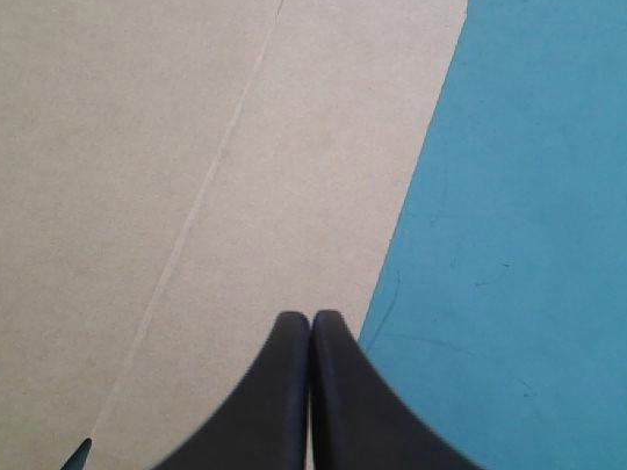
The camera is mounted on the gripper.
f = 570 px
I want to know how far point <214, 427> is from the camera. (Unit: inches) around 3.1 in
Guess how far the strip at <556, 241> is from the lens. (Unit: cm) around 31.0 cm
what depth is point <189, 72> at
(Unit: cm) around 30.2 cm
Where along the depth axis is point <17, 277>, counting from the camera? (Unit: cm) around 27.3 cm
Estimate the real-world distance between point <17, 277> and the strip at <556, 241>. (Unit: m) around 0.272 m
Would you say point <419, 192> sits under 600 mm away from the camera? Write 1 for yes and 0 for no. 1
